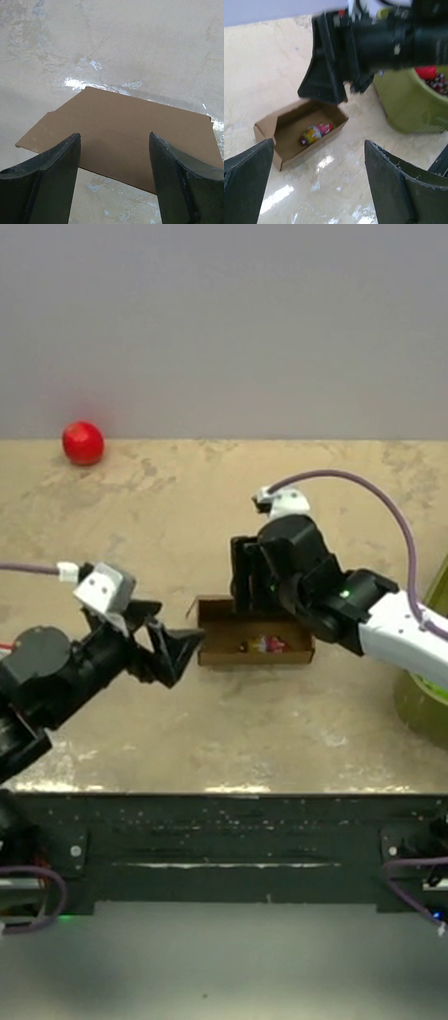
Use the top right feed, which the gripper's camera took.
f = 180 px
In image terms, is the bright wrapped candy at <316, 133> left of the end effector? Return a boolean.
true

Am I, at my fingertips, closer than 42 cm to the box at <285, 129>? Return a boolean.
true

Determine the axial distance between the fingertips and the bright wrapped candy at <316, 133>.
146 mm or so.

